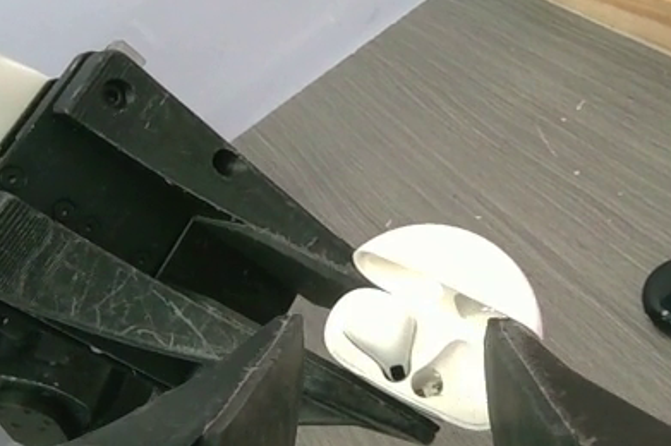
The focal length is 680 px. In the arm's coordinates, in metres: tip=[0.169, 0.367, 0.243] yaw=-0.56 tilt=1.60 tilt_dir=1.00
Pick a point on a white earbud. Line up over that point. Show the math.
White earbud: at (380, 328)
Going straight down, the gripper lands at: (399, 341)
Gap right in the image ≈ -0.004 m
Gap up in the image ≈ 0.003 m
Image right, in the arm's axes = (cos(yaw), sin(yaw)) = (cos(-0.56), sin(-0.56)) = (0.847, -0.531)
Image up, in the arm's axes = (-sin(yaw), cos(yaw)) = (0.531, 0.847)
Move = gap right × image right + gap up × image up = -0.004 × (0.847, -0.531) + 0.003 × (0.531, 0.847) = (-0.002, 0.005) m
Target = tip + move = (0.169, 0.367) + (-0.002, 0.005) = (0.167, 0.372) m
Length of the move = √((-0.002)² + 0.005²) = 0.005 m
Lined up before moving (within 0.02 m)? 0.005 < 0.02, so yes
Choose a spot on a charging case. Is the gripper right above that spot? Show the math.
Charging case: at (455, 282)
Going straight down, the gripper lands at: (399, 341)
Gap right in the image ≈ 0.015 m
Gap up in the image ≈ 0.007 m
Image right, in the arm's axes = (cos(yaw), sin(yaw)) = (cos(-0.56), sin(-0.56)) = (0.847, -0.531)
Image up, in the arm's axes = (-sin(yaw), cos(yaw)) = (0.531, 0.847)
Move = gap right × image right + gap up × image up = 0.015 × (0.847, -0.531) + 0.007 × (0.531, 0.847) = (0.016, -0.002) m
Target = tip + move = (0.169, 0.367) + (0.016, -0.002) = (0.185, 0.365) m
Length of the move = √(0.016² + (-0.002)²) = 0.016 m
Lined up (within 0.02 m)? 0.016 < 0.02, so yes
